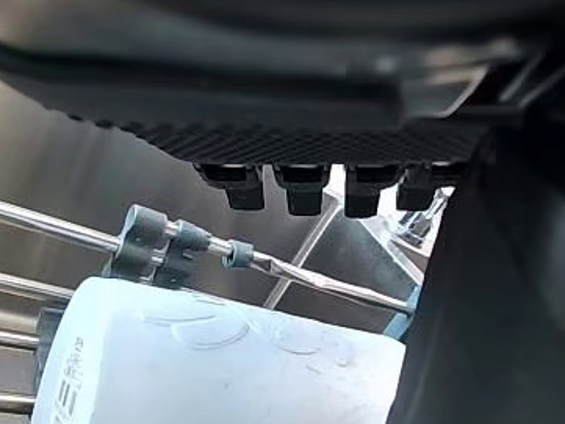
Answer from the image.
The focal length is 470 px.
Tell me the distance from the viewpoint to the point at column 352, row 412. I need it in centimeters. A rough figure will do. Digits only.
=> 13
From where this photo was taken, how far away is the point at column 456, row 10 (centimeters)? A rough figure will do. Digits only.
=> 4
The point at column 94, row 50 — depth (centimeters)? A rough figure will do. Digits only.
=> 5
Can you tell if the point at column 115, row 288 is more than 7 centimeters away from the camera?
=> yes
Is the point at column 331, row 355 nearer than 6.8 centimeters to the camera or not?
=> no
